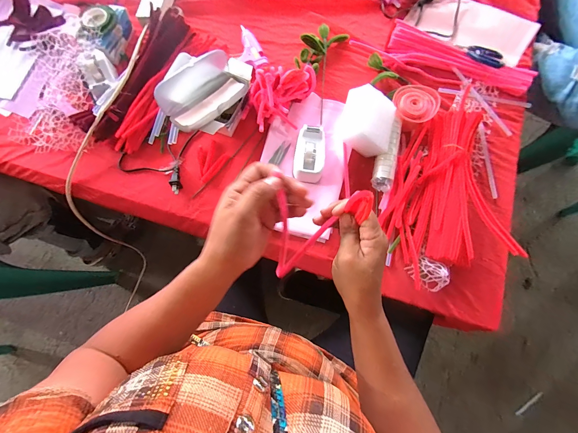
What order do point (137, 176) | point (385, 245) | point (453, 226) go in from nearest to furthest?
1. point (385, 245)
2. point (453, 226)
3. point (137, 176)

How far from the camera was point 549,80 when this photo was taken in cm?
60.5

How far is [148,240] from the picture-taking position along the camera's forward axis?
3.328 ft

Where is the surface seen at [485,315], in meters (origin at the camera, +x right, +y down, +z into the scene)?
(0.347, 0.175, 0.473)

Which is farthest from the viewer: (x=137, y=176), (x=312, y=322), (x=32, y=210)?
(x=312, y=322)

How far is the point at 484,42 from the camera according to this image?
1.951ft

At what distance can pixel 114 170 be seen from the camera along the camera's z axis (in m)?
0.515

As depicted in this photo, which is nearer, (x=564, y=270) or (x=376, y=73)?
(x=376, y=73)

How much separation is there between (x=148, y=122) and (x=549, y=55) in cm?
88.0

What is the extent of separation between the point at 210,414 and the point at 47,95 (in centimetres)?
64.8

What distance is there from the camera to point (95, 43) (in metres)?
0.514

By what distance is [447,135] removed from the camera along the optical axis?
51.1cm

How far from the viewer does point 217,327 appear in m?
0.447

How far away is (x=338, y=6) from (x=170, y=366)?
0.741 m

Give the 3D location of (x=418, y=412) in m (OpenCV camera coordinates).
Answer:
(0.144, 0.218, 0.297)

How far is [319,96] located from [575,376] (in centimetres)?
124.6

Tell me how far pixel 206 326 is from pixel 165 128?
380 mm

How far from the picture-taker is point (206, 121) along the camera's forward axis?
0.472 meters

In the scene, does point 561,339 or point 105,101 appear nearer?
point 105,101

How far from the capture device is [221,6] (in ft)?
2.058

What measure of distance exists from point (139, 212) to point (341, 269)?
39.3 centimetres

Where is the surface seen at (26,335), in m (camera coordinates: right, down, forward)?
(-0.947, 0.428, 0.966)

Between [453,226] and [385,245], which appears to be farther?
[453,226]
